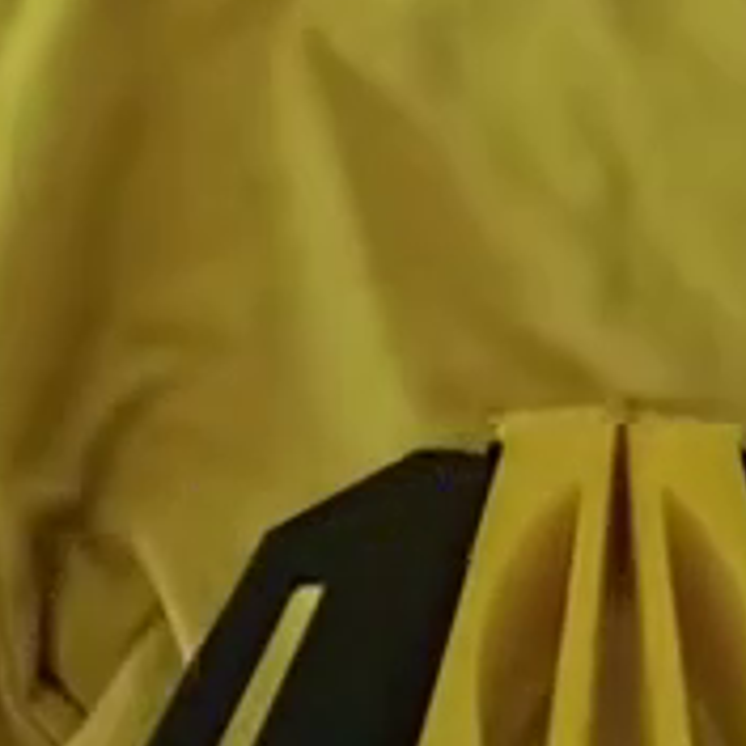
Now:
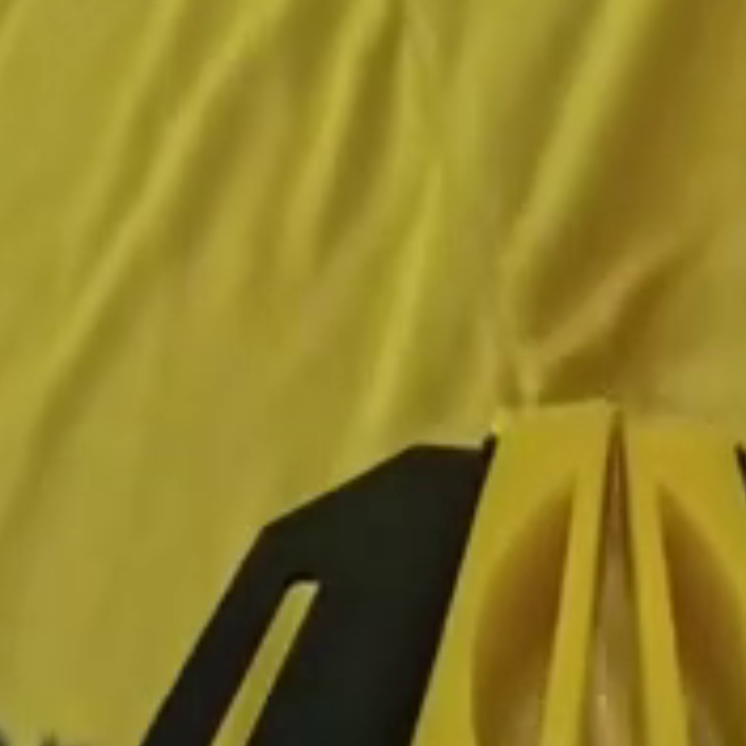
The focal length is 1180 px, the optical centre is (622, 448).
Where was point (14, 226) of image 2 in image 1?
out of view
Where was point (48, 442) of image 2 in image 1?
out of view
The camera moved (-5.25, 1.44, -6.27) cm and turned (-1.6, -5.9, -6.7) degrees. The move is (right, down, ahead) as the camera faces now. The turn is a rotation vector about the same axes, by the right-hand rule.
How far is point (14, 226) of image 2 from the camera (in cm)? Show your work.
Same point in image 1: out of view, so can't triangulate
Estimated depth ≈ 34.1 cm
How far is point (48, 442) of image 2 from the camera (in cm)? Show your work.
Same point in image 1: out of view, so can't triangulate
Estimated depth ≈ 31.9 cm
